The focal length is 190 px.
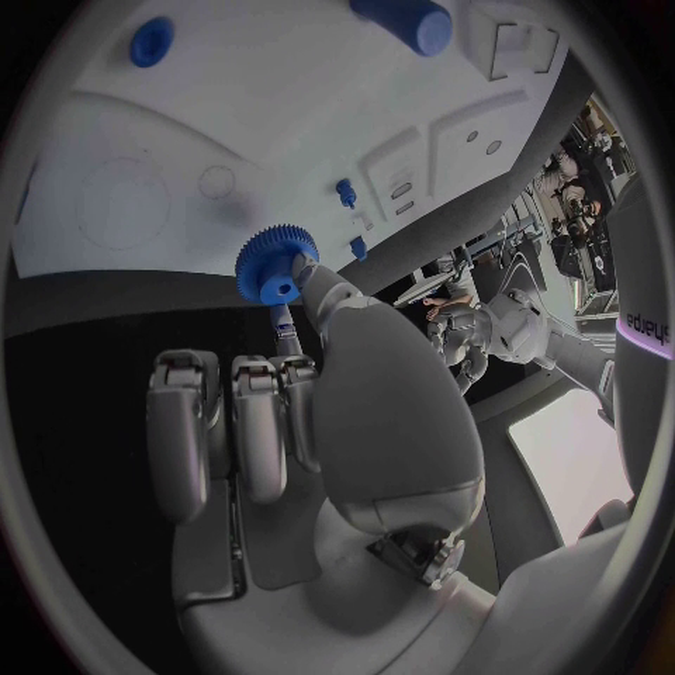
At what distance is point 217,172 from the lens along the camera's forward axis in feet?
0.280

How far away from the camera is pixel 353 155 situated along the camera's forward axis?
0.119 m

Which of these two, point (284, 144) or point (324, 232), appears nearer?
point (284, 144)

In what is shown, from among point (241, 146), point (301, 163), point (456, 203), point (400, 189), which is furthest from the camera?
point (456, 203)

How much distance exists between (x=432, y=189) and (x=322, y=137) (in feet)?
0.534

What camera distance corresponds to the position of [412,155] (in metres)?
0.126

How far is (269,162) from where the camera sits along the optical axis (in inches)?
3.82

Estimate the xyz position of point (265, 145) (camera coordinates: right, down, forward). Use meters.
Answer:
(-0.039, -0.089, 0.085)

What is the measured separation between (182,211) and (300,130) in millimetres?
88

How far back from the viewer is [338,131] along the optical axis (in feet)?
0.311

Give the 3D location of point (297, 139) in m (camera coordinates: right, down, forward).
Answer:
(-0.021, -0.096, 0.090)

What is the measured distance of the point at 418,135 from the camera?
0.359 feet

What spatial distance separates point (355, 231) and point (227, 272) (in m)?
0.159

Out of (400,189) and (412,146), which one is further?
(400,189)

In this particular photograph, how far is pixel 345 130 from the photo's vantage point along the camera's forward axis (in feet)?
0.314

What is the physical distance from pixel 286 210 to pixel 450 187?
8.39 inches

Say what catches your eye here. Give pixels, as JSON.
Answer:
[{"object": "blue toothed gear", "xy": [274, 262]}]

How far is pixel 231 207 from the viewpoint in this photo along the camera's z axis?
0.378 feet
